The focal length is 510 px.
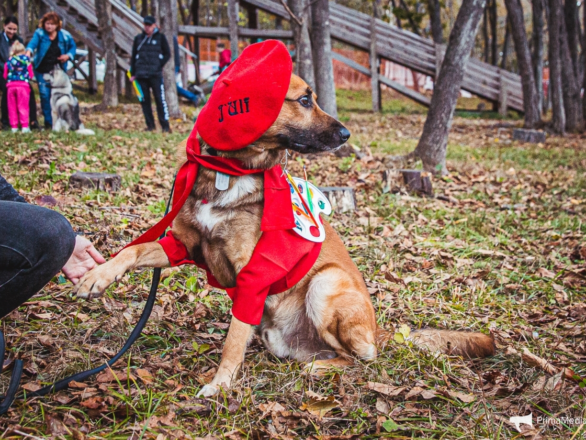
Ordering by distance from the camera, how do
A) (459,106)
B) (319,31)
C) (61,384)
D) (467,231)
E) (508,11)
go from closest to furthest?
1. (61,384)
2. (467,231)
3. (319,31)
4. (508,11)
5. (459,106)

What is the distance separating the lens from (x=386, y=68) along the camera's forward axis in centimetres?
4455

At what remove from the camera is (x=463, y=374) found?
2.99m

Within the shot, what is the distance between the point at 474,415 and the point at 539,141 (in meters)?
12.4

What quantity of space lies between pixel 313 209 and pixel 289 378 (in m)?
0.98

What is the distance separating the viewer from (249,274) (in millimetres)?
2587

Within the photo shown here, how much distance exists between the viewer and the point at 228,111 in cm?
255

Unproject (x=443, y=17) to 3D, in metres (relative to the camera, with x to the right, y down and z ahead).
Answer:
(12.04, -16.24, 40.64)

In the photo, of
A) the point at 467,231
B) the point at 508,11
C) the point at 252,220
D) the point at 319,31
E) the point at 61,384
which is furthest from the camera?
the point at 508,11

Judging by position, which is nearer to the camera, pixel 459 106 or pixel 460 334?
pixel 460 334

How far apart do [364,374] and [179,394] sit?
104cm

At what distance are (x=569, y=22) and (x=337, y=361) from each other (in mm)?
17195

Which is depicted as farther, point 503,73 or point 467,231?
point 503,73

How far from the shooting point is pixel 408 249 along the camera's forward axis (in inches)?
198

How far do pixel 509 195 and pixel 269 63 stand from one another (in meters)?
5.92

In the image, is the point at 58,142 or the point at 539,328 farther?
the point at 58,142

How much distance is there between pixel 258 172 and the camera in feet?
9.23

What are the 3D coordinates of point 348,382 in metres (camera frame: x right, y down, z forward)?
(0.31, 0.90, 2.79)

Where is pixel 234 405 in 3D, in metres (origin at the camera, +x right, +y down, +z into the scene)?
(-0.28, 0.90, 2.46)

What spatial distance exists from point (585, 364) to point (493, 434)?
1.37m

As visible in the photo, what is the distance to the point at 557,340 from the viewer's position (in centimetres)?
366

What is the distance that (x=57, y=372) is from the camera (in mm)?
2554

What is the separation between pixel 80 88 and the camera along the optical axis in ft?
70.3
